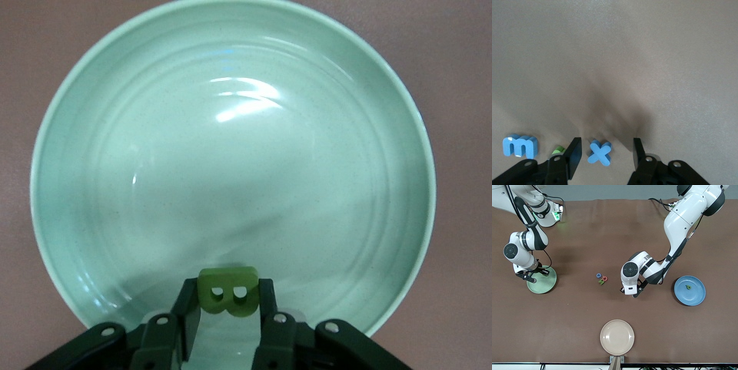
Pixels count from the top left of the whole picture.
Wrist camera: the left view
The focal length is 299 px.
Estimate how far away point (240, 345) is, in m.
0.176
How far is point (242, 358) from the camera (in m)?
0.174
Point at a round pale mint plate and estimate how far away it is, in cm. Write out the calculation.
Pixel: (92, 154)
Opposite edges: (30, 185), (435, 185)
Apparent size = 435 - 30 = 405 px
True size ≈ 19.3 cm
Depth = focal length · true size / apparent size = 299 · 19.3 / 405 = 14.2 cm
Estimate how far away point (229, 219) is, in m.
0.168
